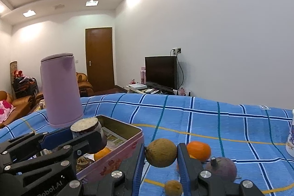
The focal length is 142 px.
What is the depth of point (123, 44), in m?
3.350
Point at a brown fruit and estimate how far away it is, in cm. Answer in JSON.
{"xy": [161, 152], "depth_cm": 11.1}
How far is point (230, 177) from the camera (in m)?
0.163
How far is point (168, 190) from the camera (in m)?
0.171
